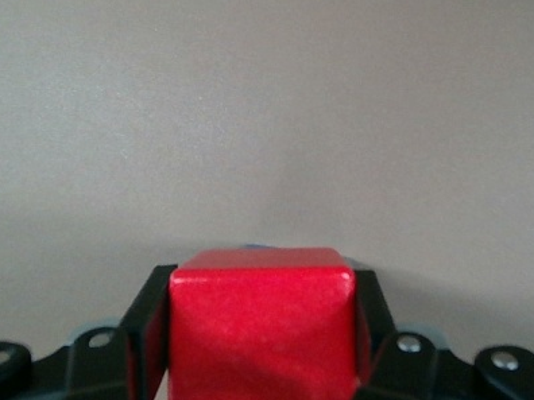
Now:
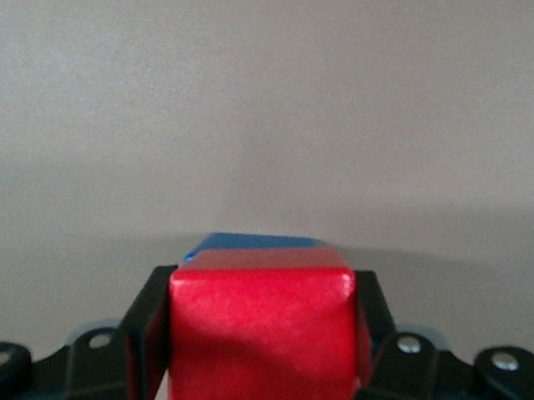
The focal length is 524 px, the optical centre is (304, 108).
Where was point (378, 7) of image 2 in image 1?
[421, 36]
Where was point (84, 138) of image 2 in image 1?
[130, 143]
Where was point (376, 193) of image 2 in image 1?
[412, 215]
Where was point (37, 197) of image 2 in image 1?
[78, 198]
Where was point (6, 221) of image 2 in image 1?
[45, 219]
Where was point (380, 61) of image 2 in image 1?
[421, 87]
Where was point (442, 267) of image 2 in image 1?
[477, 295]
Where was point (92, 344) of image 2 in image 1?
on the gripper
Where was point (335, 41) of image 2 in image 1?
[378, 65]
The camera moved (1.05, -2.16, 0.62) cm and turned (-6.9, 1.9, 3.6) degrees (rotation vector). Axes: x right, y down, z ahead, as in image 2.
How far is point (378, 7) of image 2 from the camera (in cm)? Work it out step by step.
Same point in image 1: (421, 36)
Lens distortion: small
Corrected for the turn = (421, 36) rotated by (6.9, -1.9, -3.6) degrees = (399, -36)
Parallax in y = -36 − 7 = -43 px
Pixels from centre = -36 − 108 = -144 px
Depth = (focal length × move down − pixels from centre × move ahead) / parallax = (524 × (-2.16) − (-144) × 0.62) / (-43) = (-1131.84 − (-89.28)) / (-43) = -1042.56 / (-43) = 24.2 cm
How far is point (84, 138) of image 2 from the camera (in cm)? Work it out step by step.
Same point in image 1: (130, 143)
Lens distortion: small
Corrected for the turn = (130, 143) rotated by (6.9, -1.9, -3.6) degrees = (111, 91)
Parallax in y = 91 − 138 = -47 px
Pixels from centre = 91 − 108 = -17 px
Depth = (focal length × move down − pixels from centre × move ahead) / parallax = (524 × (-2.16) − (-17) × 0.62) / (-47) = (-1131.84 − (-10.54)) / (-47) = -1121.3 / (-47) = 23.9 cm
